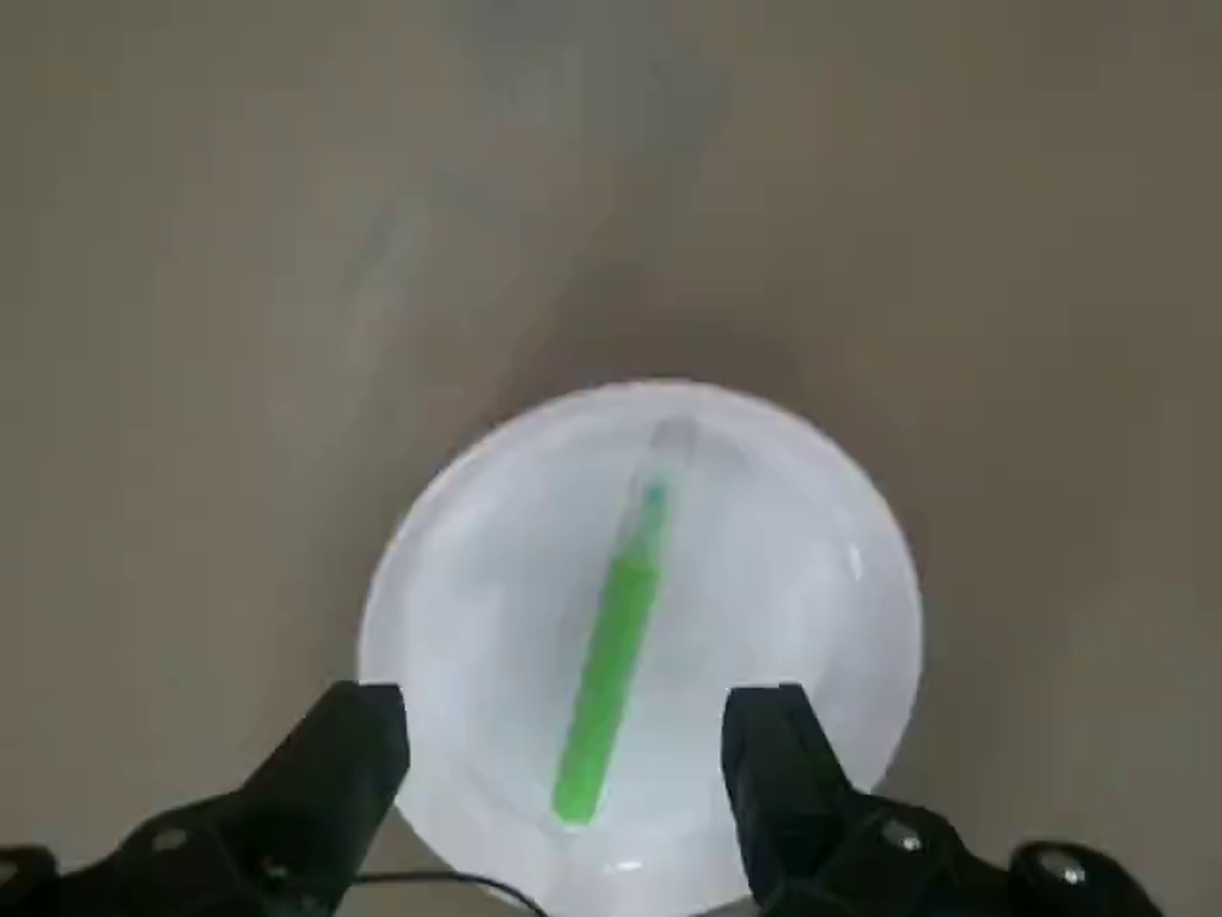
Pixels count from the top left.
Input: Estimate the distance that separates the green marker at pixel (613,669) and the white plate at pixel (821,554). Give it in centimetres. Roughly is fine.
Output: 8 cm
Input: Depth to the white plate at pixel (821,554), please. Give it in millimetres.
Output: 245 mm
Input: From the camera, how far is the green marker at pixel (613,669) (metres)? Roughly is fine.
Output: 0.25 m
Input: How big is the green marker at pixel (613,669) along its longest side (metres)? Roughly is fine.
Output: 0.12 m
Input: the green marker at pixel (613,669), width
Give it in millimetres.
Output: 17 mm
